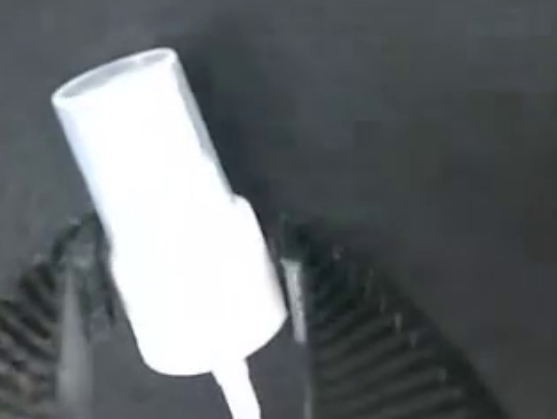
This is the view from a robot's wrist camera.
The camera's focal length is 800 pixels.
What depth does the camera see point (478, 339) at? 0.148 m
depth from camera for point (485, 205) 0.133 m
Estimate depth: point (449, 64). 0.119 m
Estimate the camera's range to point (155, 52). 0.117 m
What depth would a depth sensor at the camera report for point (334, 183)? 0.130 m
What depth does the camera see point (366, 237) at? 0.136 m
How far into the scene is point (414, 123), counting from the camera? 0.124 m
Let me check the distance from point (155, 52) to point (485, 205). 0.059 m
